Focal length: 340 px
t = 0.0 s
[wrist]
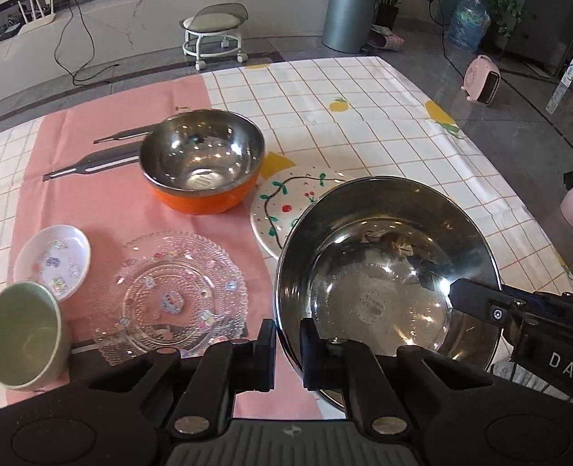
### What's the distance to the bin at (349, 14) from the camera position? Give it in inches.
about 54.9 inches

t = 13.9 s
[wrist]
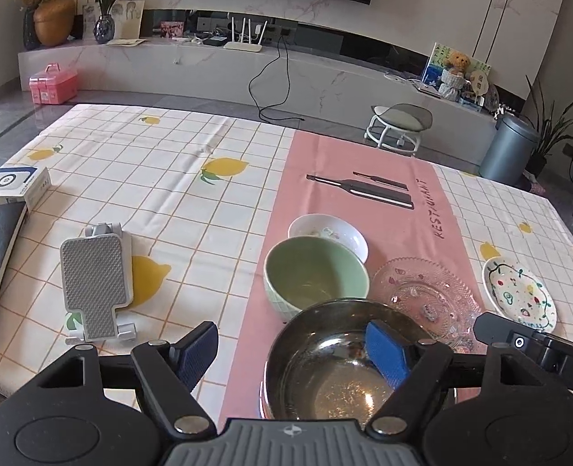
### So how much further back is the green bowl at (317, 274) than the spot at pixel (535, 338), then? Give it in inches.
about 8.0 inches

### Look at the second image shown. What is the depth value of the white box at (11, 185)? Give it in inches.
about 13.6 inches

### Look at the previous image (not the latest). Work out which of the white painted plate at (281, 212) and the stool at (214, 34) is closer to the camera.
the white painted plate

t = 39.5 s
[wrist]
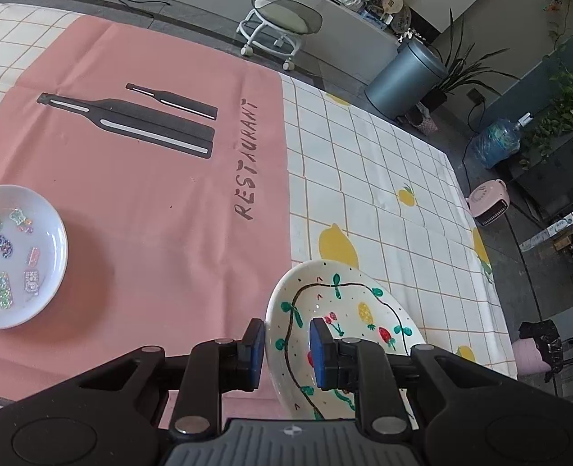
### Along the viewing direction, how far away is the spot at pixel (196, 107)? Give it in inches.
about 12.6 inches

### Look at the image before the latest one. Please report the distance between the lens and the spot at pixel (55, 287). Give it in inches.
about 11.5 inches

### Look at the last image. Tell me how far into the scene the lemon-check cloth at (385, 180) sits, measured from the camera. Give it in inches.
about 17.3 inches

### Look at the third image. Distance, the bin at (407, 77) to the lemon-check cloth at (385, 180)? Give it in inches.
about 50.3 inches

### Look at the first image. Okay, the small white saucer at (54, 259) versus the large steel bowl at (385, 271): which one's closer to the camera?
the large steel bowl

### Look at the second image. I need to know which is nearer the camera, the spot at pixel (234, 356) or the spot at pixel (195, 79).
the spot at pixel (234, 356)

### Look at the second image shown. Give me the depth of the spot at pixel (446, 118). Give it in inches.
about 64.8 inches

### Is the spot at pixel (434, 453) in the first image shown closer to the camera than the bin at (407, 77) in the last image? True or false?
true

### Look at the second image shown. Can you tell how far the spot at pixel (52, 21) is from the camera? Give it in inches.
about 56.5 inches

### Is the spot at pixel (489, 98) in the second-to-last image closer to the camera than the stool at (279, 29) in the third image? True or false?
false

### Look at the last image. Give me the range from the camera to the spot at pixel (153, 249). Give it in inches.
about 8.9 inches

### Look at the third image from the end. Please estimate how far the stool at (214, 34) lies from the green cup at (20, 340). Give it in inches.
about 54.2 inches

